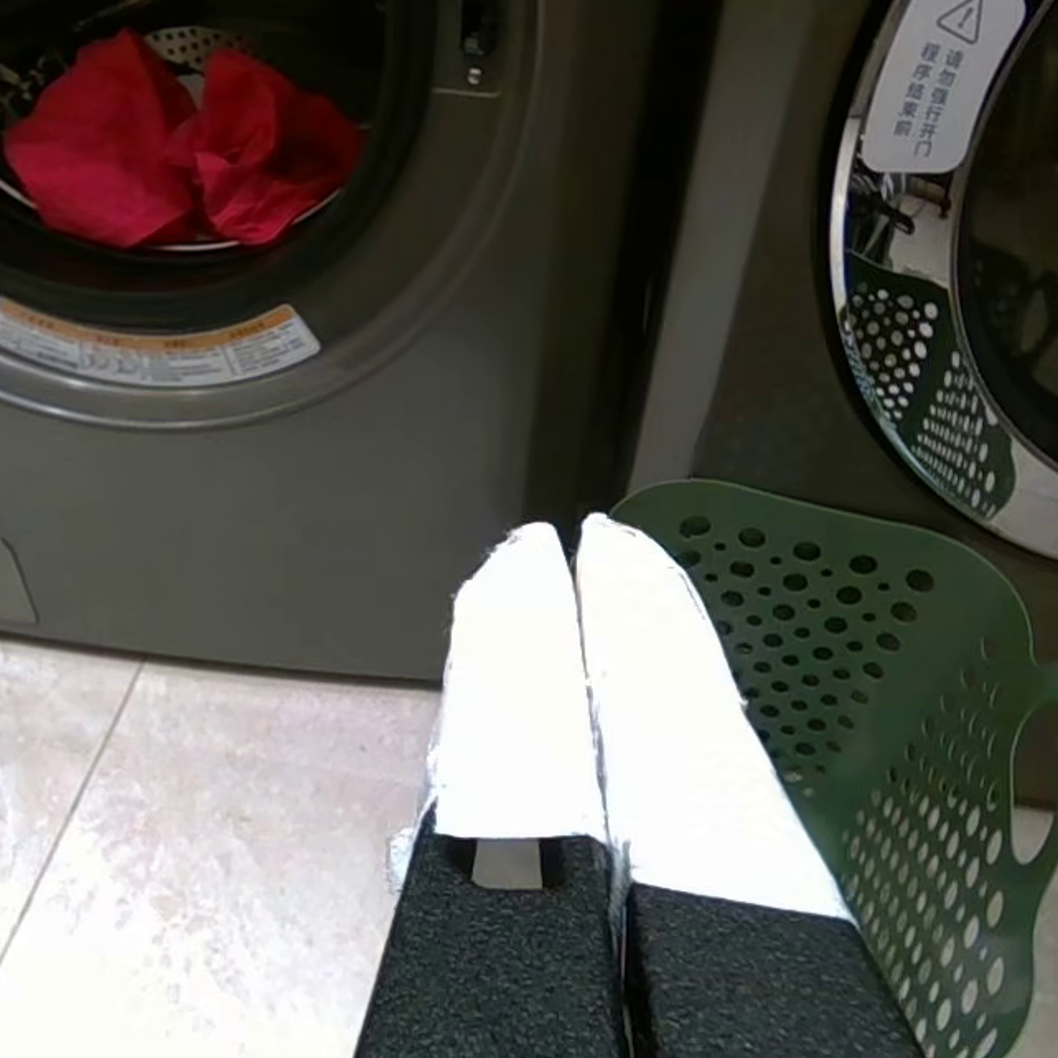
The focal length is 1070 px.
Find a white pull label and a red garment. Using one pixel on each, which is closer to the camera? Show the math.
White pull label: at (966, 55), depth ≈ 50.8 cm
Red garment: at (109, 195), depth ≈ 78.6 cm
Compare the depths: 50.8 < 78.6
Closer to the camera: white pull label
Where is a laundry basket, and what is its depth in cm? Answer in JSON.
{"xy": [870, 620], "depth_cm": 77.3}
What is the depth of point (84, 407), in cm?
78.5
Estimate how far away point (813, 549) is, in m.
0.747
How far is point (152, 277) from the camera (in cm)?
78.9
